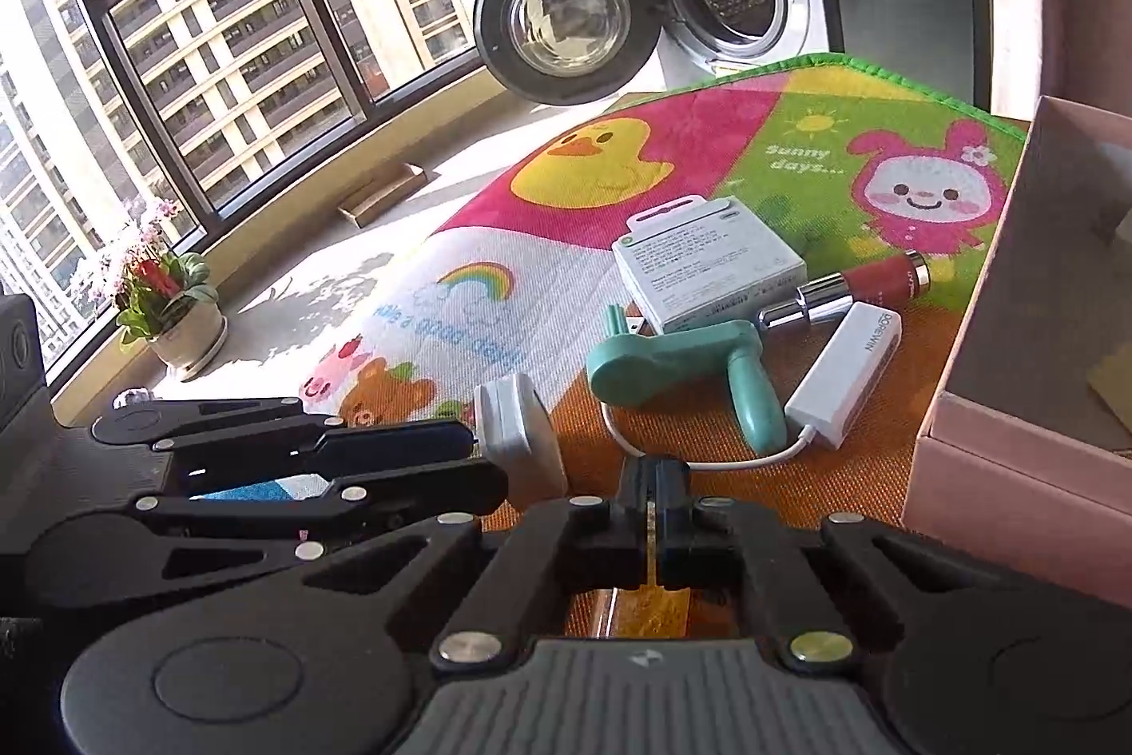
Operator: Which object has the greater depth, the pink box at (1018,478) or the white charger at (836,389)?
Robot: white charger
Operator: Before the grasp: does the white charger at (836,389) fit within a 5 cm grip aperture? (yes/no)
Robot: yes
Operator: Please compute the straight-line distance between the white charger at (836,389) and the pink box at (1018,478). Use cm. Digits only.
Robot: 8.4
